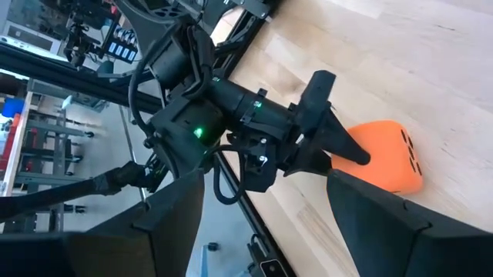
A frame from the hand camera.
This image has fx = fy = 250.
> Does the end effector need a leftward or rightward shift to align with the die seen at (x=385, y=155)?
right
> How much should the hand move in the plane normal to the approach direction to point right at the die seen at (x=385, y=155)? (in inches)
5.7 to the right, then 2.4 down
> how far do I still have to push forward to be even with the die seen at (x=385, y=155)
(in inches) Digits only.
6.2
